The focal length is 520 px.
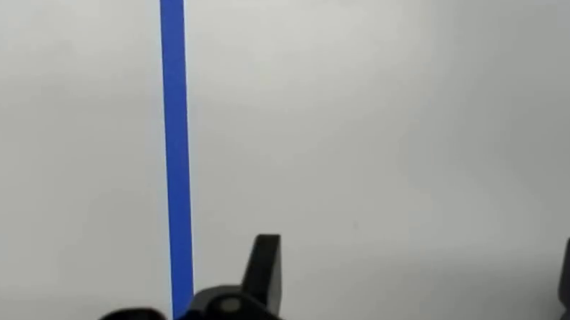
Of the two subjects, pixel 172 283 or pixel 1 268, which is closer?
pixel 172 283

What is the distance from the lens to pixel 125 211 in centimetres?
53.6

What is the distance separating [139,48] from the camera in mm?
512

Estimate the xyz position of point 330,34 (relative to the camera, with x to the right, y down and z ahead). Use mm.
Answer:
(40, -108, 461)

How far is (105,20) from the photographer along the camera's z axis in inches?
20.41

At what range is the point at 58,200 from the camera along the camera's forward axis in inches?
21.88

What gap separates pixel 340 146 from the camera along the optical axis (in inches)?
18.44

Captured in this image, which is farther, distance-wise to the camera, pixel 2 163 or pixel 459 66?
pixel 2 163

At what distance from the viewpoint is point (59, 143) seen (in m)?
0.547

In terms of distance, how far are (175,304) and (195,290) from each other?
0.029 m

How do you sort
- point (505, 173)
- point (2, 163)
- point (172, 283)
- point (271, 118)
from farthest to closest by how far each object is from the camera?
point (2, 163), point (172, 283), point (271, 118), point (505, 173)

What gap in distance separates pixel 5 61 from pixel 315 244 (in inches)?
14.21

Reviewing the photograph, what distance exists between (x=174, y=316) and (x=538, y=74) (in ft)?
1.338

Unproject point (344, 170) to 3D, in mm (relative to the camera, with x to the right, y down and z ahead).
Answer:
(54, 10, 470)

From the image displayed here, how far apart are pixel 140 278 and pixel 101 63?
216 mm

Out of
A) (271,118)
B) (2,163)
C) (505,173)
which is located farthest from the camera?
(2,163)

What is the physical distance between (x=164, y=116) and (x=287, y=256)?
178 millimetres

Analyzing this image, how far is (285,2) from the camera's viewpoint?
1.539 feet

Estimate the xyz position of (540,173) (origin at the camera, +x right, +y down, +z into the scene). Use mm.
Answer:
(212, 11, 424)

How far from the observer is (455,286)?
452 mm

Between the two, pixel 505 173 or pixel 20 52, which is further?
pixel 20 52

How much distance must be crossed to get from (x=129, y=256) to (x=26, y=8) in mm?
263

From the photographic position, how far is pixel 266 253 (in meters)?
0.140
